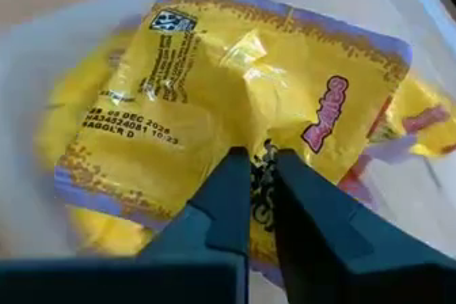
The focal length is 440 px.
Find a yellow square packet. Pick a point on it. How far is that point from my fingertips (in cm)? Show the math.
Where the fingertips would meet: pixel (269, 171), depth ≈ 10.9 cm
Yellow square packet: pixel (250, 73), depth ≈ 11.6 cm
Forward = object depth − fingertip depth = 11.6 − 10.9 = 0.7 cm
Right of the fingertips ≈ -0.4 cm
Down from the fingertips ≈ -2.4 cm
Straight-line distance = √(forward² + right² + down²) = √(0.7² + (-0.4)² + (-2.4)²) = 2.5 cm
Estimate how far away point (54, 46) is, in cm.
20.1
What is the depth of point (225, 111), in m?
0.115
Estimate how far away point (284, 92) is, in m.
0.117
